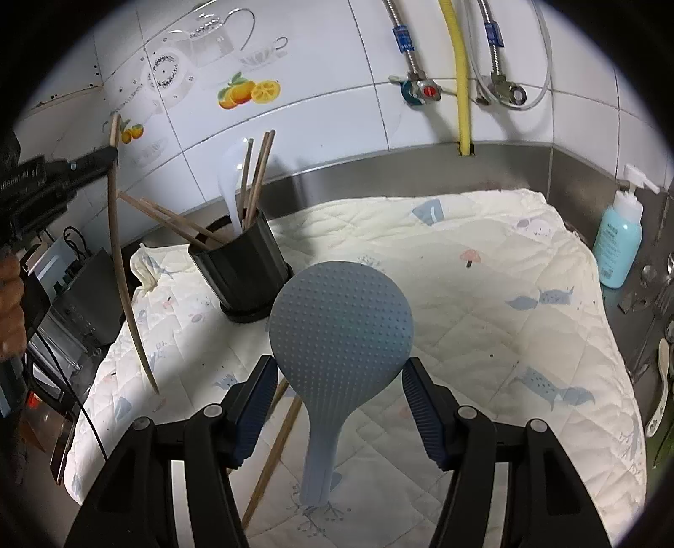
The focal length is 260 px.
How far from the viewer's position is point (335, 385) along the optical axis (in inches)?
4.39

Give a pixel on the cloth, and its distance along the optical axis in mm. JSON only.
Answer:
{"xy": [485, 274], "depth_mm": 265}

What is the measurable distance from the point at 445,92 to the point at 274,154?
28.2 cm

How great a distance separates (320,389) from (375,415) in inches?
4.15

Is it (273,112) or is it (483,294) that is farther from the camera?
(273,112)

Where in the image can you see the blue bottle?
(619, 240)

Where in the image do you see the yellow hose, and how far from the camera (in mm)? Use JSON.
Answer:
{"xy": [461, 84], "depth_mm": 250}

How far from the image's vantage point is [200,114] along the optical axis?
29.8 centimetres

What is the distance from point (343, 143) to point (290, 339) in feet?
1.107

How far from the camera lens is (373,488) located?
5.79 inches

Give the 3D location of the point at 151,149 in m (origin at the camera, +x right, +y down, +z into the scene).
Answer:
(-0.338, -0.257, 0.325)

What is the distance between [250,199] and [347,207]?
0.149 m

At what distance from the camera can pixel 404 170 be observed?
0.349 meters

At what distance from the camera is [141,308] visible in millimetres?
421

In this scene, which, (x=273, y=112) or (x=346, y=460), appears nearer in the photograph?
(x=346, y=460)

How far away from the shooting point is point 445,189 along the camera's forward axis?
364 millimetres

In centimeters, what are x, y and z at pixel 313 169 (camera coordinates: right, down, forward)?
(-3.7, -18.1, 35.4)

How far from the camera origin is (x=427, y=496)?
13.2 cm

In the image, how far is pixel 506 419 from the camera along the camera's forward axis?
152 mm

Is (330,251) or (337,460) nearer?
(337,460)

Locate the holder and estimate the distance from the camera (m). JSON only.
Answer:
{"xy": [242, 274], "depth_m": 0.274}
